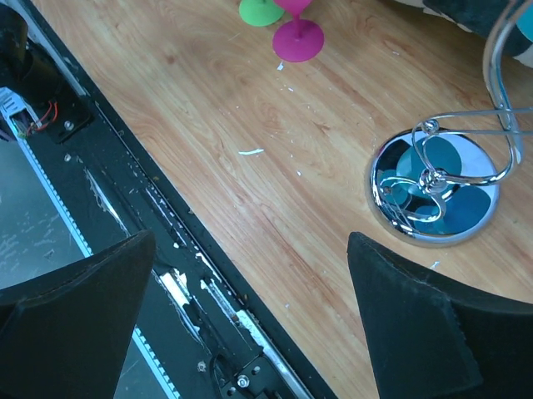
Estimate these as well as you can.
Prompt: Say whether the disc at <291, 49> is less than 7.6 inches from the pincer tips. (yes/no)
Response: No.

